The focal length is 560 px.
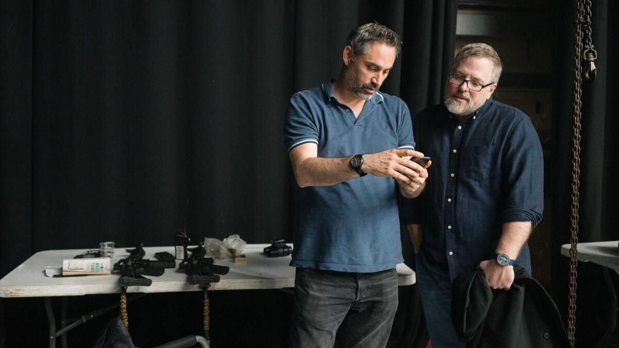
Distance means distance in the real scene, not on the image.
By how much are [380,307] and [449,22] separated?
217cm

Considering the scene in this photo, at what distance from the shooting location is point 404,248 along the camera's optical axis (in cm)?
352

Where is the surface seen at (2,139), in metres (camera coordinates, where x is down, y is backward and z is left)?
(-0.19, -3.09, 1.69)

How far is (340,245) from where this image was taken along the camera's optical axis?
1911 mm

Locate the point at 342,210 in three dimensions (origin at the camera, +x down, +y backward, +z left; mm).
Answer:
(125, -1919, -113)

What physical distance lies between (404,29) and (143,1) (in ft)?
5.26

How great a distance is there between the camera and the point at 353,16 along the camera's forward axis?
11.5ft

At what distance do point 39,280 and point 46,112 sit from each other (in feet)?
3.94

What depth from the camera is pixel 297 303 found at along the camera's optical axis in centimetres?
199

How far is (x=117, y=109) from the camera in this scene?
3.27 m

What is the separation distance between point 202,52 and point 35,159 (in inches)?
44.3

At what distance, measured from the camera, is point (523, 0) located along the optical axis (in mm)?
4035

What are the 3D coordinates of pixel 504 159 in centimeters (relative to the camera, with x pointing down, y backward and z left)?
(-5, -196, -68)

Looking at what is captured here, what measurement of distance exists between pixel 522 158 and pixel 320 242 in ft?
2.45

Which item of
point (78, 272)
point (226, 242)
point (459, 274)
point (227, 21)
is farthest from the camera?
point (227, 21)

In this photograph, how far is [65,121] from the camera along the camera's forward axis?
3217 mm

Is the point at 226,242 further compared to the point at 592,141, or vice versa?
the point at 592,141

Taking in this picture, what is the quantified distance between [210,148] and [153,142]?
33 cm

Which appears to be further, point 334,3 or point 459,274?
point 334,3

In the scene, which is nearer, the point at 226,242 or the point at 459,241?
the point at 459,241

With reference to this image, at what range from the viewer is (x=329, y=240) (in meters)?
1.92

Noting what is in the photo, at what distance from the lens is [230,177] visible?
11.3 ft

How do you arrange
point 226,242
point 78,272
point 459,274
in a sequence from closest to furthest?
point 459,274, point 78,272, point 226,242
